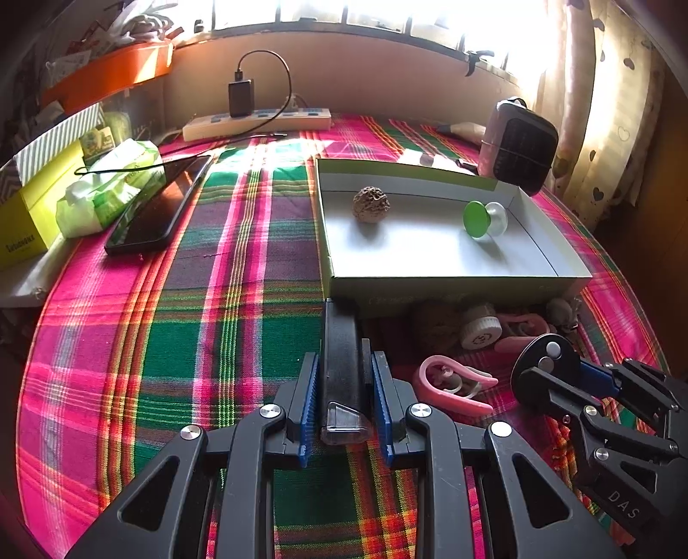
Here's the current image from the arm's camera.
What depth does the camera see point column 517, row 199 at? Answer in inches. 10.0 in
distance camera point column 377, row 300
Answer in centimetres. 13.9 cm
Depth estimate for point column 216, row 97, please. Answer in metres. 0.402 m
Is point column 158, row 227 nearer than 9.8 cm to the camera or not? no
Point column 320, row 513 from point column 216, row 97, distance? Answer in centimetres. 65.6 cm
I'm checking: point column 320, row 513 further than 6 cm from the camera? yes
